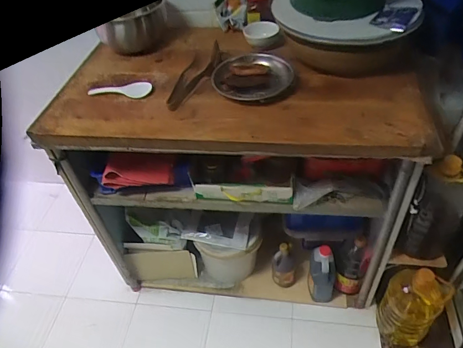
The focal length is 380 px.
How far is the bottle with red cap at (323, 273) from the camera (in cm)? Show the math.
Opposite edges: (325, 244), (319, 302)
Physical size ≈ 20.4 cm
Size in pixels = sqrt((325 - 319)^2 + (302 - 244)^2) = 58 px
Depth = focal length * physical size / size in pixels = 380 * 20.4 / 58 = 133.7 cm
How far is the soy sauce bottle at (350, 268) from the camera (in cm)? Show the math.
Opposite edges: (352, 237), (354, 294)
Physical size ≈ 19.8 cm
Size in pixels = sqrt((354 - 352)^2 + (294 - 237)^2) = 57 px
Depth = focal length * physical size / size in pixels = 380 * 19.8 / 57 = 132.0 cm
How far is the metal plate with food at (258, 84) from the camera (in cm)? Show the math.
Opposite edges: (211, 83), (295, 74)
Physical size ≈ 20.9 cm
Size in pixels = sqrt((295 - 211)^2 + (83 - 74)^2) = 84 px
Depth = focal length * physical size / size in pixels = 380 * 20.9 / 84 = 94.5 cm
